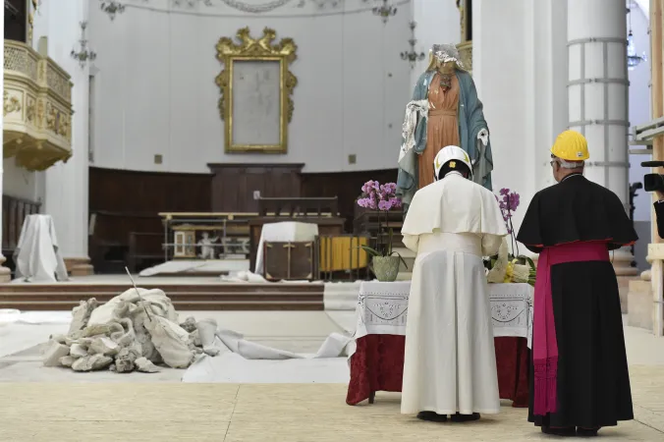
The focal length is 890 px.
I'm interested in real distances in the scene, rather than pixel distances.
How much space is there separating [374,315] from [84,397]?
2.05 m

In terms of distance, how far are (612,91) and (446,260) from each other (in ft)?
26.5

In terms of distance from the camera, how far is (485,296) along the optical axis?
5.16m

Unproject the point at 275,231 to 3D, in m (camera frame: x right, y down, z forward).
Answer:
(-1.03, 0.19, 16.30)

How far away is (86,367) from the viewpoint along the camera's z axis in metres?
7.46

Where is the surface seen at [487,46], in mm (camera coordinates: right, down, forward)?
(2429, -2720, 13953)

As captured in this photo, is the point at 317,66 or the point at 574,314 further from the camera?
the point at 317,66

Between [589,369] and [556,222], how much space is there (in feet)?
2.56

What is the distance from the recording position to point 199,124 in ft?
84.1

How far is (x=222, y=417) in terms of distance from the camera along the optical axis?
526 centimetres

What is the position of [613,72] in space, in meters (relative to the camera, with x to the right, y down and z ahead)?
(3.88, -2.05, 12.33)

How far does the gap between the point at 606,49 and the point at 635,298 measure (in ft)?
11.5

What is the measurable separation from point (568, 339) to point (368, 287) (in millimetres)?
1519

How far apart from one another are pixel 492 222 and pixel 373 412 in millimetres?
1386

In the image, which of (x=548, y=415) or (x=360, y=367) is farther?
(x=360, y=367)

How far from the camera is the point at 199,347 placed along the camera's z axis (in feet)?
28.2

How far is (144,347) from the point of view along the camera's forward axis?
7.89 metres

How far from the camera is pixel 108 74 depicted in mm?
24500

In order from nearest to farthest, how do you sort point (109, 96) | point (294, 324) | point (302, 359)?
point (302, 359)
point (294, 324)
point (109, 96)

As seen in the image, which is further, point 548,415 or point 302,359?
point 302,359

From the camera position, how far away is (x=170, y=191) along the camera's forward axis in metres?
25.1

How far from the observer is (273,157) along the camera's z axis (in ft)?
84.3

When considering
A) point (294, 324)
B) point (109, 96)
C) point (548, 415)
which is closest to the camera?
point (548, 415)
